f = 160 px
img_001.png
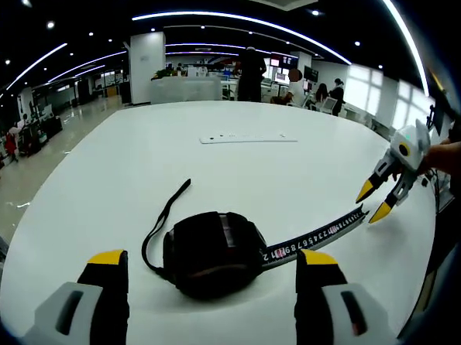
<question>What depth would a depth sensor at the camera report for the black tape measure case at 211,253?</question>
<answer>9.7 cm or so.</answer>
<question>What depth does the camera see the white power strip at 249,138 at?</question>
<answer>I'd estimate 45.2 cm.</answer>
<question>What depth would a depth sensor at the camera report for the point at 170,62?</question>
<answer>The depth is 469.2 cm.</answer>
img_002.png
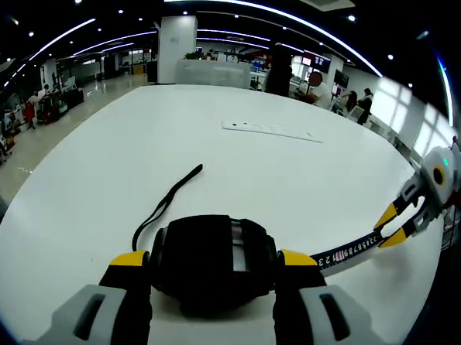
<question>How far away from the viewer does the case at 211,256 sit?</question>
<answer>It's about 7.1 cm away.</answer>
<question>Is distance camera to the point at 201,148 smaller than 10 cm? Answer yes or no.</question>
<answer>No.</answer>
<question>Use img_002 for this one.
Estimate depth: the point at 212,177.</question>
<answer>23.4 cm from the camera.</answer>
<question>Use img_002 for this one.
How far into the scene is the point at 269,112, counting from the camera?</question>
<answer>54.4 cm or so.</answer>
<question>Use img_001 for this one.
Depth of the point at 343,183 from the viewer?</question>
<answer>It's roughly 31.6 cm from the lens.</answer>
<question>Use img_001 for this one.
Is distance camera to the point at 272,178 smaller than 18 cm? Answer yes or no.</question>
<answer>No.</answer>
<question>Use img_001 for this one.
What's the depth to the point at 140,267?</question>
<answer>14.0 cm, roughly.</answer>
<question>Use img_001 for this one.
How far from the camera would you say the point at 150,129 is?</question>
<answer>The depth is 47.5 cm.</answer>
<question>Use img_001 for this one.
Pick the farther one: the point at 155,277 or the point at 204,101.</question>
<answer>That's the point at 204,101.</answer>
